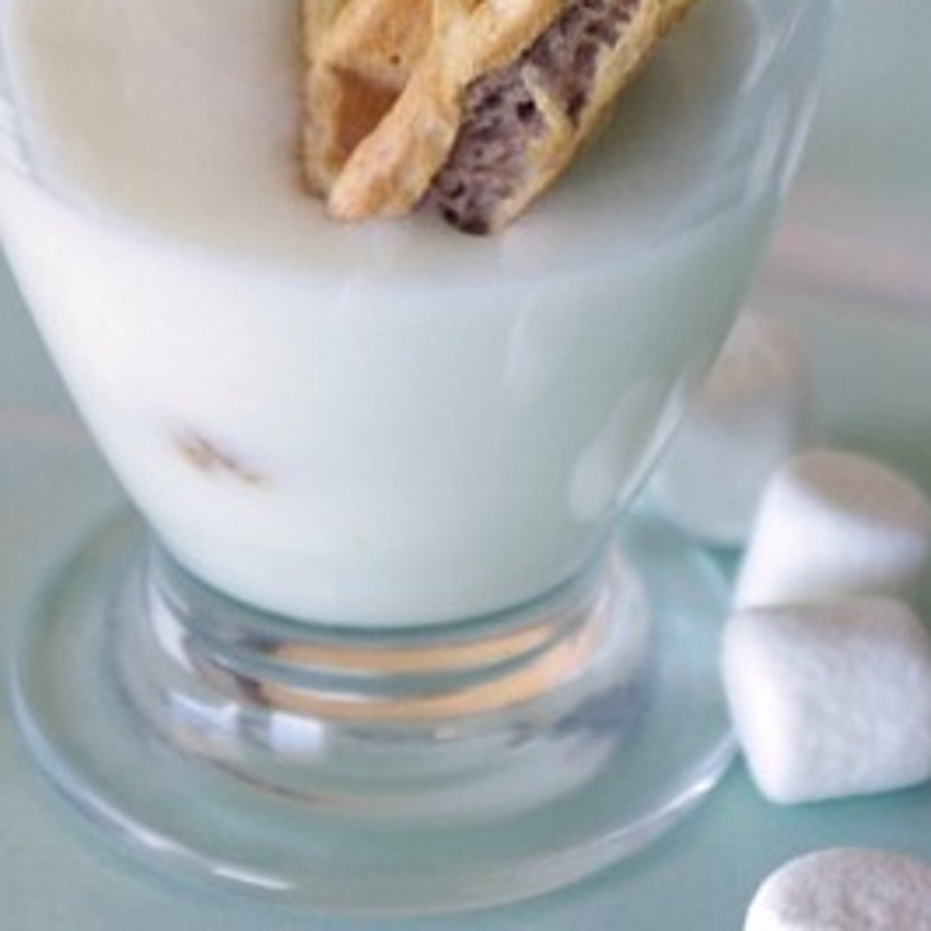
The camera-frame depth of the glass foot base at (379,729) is 13.4 inches.
